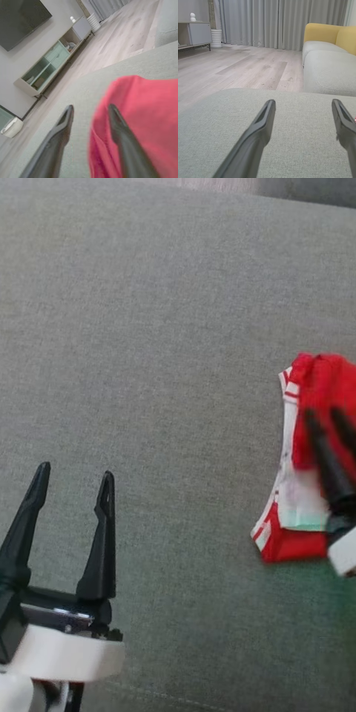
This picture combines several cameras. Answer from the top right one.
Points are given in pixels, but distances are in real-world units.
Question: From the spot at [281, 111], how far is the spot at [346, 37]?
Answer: About 206 cm.

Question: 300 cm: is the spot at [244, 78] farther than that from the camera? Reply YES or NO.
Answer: NO.

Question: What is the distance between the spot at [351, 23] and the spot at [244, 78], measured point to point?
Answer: About 243 cm.

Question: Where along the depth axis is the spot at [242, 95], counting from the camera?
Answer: About 44 cm.

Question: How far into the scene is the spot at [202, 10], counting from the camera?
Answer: About 303 cm.

